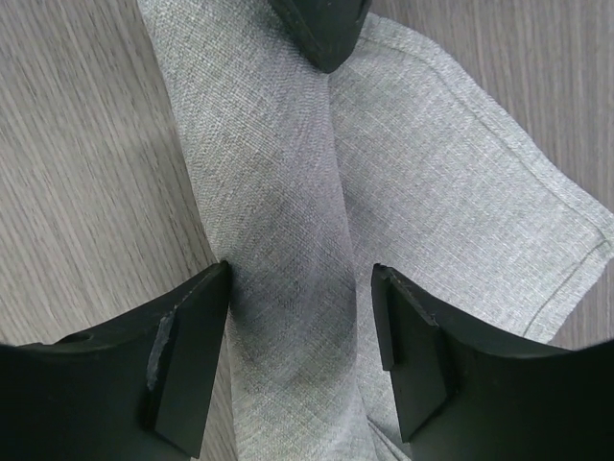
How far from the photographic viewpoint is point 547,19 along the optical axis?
6.45 inches

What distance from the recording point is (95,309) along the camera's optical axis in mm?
150

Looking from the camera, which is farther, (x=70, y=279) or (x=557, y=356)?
(x=70, y=279)

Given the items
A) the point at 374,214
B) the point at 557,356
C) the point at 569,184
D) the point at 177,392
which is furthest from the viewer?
the point at 569,184

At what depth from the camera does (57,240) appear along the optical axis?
0.462 feet

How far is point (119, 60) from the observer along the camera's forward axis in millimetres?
131

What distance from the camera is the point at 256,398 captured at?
0.148 meters

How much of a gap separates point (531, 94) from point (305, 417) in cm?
17.4

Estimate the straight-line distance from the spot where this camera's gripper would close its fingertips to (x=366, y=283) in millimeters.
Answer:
40

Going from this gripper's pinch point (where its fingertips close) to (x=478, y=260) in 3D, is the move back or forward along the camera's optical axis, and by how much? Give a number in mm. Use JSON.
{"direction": "forward", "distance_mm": 38}

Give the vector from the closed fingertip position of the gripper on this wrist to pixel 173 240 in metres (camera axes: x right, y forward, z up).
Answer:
(-0.052, 0.001, 0.014)

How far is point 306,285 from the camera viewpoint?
5.50 inches

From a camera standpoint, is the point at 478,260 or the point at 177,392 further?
the point at 478,260

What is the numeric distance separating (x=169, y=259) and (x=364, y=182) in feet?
0.287

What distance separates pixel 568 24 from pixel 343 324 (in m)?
0.166

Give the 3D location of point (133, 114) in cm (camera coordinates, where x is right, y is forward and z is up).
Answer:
(-6.4, 13.6, 4.2)

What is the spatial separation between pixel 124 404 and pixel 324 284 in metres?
0.087

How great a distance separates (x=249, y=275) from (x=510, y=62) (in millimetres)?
146

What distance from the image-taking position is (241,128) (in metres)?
0.125

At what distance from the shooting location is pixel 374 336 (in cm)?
18.4

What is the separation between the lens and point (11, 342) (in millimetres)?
146

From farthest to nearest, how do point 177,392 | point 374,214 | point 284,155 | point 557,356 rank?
point 374,214, point 284,155, point 177,392, point 557,356

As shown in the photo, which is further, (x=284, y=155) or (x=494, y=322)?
(x=494, y=322)

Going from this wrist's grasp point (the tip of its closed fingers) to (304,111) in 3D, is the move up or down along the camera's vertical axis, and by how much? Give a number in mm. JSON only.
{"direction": "up", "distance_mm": 59}

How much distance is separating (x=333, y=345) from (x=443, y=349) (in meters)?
0.076

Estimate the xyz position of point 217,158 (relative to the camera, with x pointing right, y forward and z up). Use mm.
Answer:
(-31, 129, 24)

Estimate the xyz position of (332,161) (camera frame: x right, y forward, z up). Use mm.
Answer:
(9, 144, 26)
